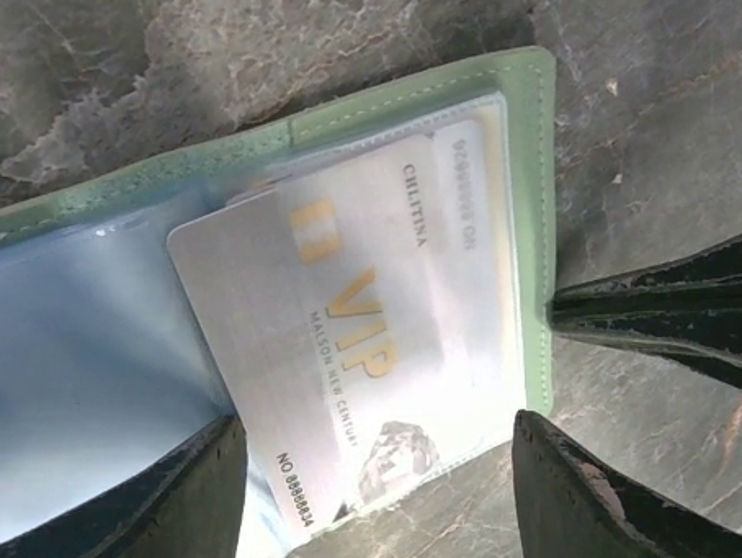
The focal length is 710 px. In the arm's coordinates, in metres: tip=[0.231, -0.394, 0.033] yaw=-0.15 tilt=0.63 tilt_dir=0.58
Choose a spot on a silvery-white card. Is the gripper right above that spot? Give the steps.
Silvery-white card: at (368, 319)
Where the gripper would land: (347, 395)
Error right in the image: about 0.006 m
Error up in the image: about 0.017 m
Image right, in the arm's axes = (cos(yaw), sin(yaw)) = (cos(-0.15), sin(-0.15)) = (0.989, -0.149)
Image up, in the arm's axes = (-sin(yaw), cos(yaw)) = (0.149, 0.989)
Move = error right * image right + error up * image up = 0.006 * (0.989, -0.149) + 0.017 * (0.149, 0.989) = (0.008, 0.016) m
Goal = tip + move = (0.231, -0.394) + (0.008, 0.016) = (0.239, -0.378) m
Length of the move = sqrt(0.008^2 + 0.016^2) = 0.018 m
Lined up (within 0.02 m)? 0.018 < 0.02, so yes
